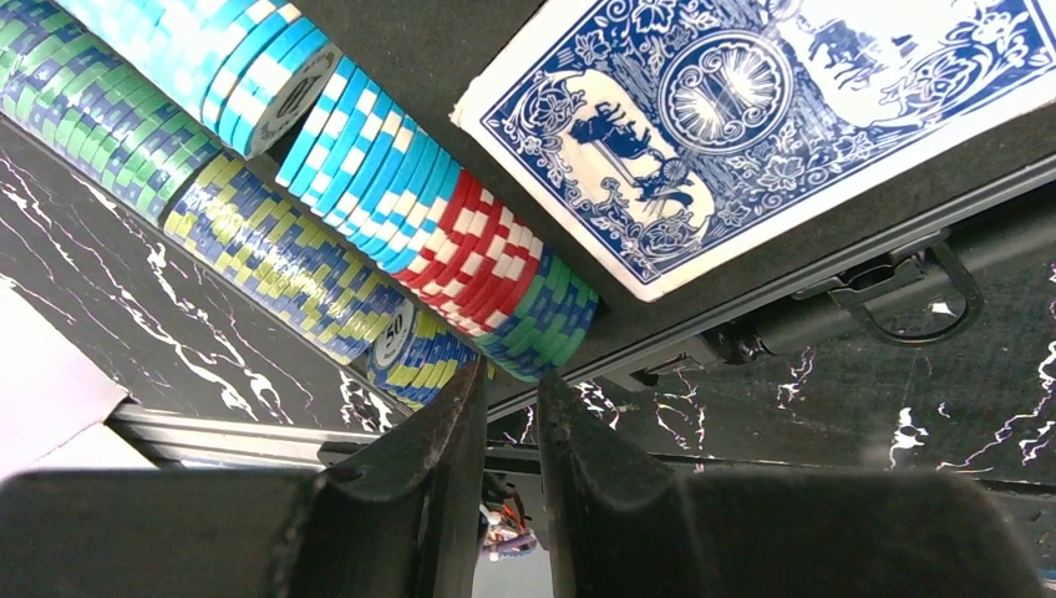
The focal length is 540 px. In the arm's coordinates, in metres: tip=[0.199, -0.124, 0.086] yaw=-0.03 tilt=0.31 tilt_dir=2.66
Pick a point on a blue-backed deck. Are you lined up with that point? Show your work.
Blue-backed deck: at (747, 112)
Where the gripper would land: (511, 362)
Gap right in the image ≈ 0.043 m
Gap up in the image ≈ 0.074 m
Image right, in the arm's axes = (cos(yaw), sin(yaw)) = (cos(-0.03), sin(-0.03)) = (1.000, -0.030)
Image up, in the arm's axes = (-sin(yaw), cos(yaw)) = (0.030, 1.000)
Move = gap right × image right + gap up × image up = 0.043 × (1.000, -0.030) + 0.074 × (0.030, 1.000) = (0.045, 0.073) m
Target = tip + move = (0.199, -0.124) + (0.045, 0.073) = (0.244, -0.051) m
Length of the move = √(0.045² + 0.073²) = 0.086 m
Lined up (within 0.02 m)? 0.086 ≥ 0.02, so no
